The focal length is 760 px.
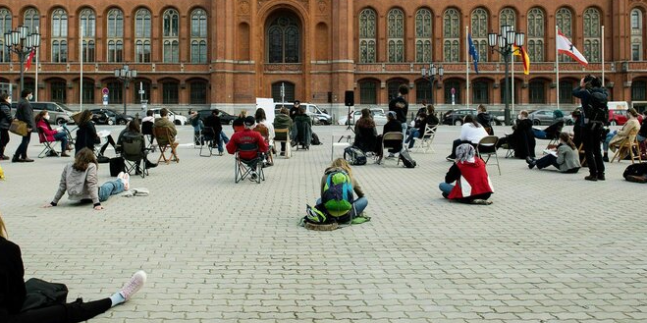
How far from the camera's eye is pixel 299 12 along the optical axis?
2565 inches

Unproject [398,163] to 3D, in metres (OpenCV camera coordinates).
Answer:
(1.93, 0.05, 19.90)

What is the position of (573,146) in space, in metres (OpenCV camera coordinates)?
(5.81, -0.34, 18.03)

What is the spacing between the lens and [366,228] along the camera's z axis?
31.7 ft

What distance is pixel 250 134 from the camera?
15.4 meters

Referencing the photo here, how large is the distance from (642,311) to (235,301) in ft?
10.0

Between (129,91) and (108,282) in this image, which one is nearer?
(108,282)

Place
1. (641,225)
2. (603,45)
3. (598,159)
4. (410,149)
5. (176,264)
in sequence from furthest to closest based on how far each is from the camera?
(603,45) → (410,149) → (598,159) → (641,225) → (176,264)

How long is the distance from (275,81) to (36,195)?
54.5 meters

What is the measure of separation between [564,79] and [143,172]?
56527mm

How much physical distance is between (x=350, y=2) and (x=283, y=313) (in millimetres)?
60413

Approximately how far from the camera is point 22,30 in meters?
40.2

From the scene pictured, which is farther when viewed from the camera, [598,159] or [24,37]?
[24,37]

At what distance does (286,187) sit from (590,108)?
6.27 m

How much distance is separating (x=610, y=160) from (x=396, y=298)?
17005 mm

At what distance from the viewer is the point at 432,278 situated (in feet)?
22.4

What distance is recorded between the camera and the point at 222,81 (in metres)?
64.1

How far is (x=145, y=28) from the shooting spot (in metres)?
67.1

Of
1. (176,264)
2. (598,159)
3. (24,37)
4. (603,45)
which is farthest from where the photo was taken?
(603,45)

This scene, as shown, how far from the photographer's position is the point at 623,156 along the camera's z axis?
70.5 ft

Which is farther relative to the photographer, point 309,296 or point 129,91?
point 129,91

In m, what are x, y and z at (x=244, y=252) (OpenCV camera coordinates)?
(-0.83, 0.96, 7.99)

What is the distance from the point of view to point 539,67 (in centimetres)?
6653
